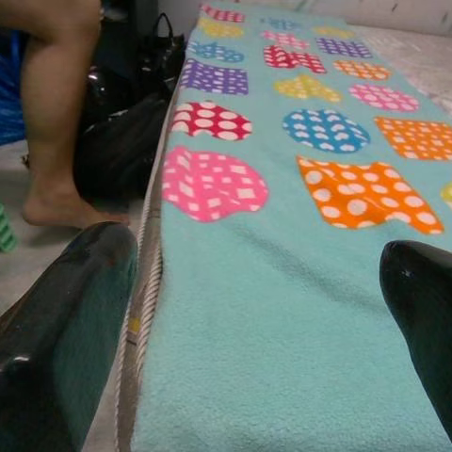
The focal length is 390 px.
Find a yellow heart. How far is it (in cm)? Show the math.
Position in the image: (303, 87)
Opposite edges: (274, 83), (333, 90)
Apparent size = sqrt((333 - 274)^2 + (90 - 83)^2) = 59 px
Real size ≈ 11.1 cm
Distance from the camera = focal length * real size / apparent size = 390 * 11.1 / 59 = 73.4 cm
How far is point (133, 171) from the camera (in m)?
0.905
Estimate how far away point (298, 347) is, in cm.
26.1
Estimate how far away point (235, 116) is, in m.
0.565
